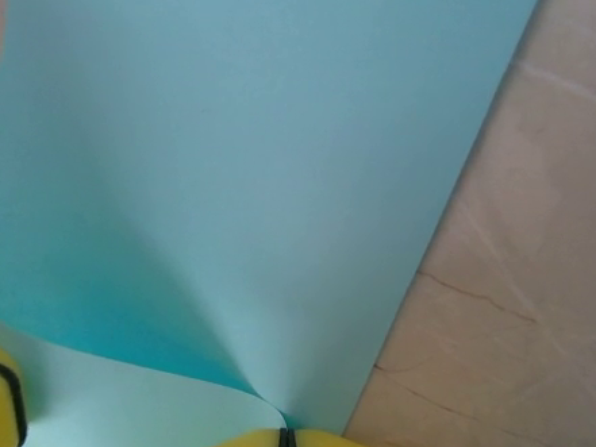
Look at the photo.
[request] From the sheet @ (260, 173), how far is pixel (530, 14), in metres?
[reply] about 0.043 metres
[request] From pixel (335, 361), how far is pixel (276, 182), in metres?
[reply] about 0.030 metres
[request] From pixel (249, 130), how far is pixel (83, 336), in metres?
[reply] about 0.063 metres
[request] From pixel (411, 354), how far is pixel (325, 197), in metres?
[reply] about 0.027 metres
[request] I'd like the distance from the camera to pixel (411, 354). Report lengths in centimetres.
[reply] about 7.8 centimetres
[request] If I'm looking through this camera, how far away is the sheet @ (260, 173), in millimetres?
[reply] about 85 millimetres
